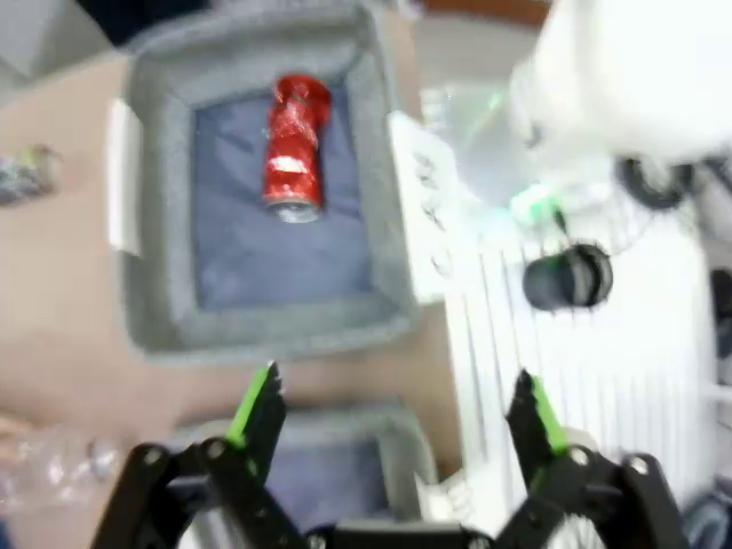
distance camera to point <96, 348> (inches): 14.5
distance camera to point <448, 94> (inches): 21.0
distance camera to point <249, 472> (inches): 3.6
